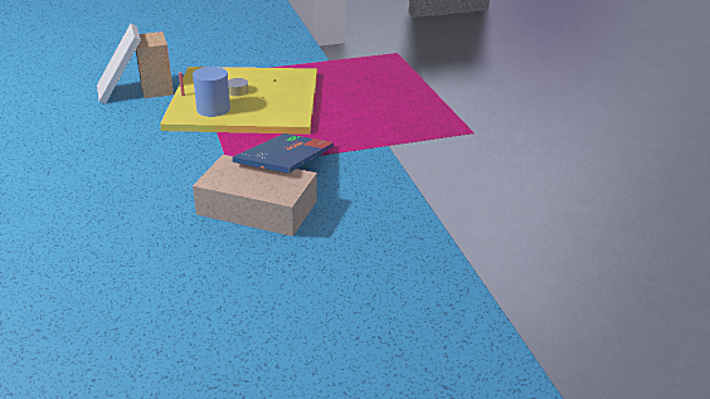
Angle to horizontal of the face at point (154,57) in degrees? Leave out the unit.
90

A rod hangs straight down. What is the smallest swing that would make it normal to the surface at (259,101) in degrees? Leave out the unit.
0

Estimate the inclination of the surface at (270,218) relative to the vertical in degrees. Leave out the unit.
0

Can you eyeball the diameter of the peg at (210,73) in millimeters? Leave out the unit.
46

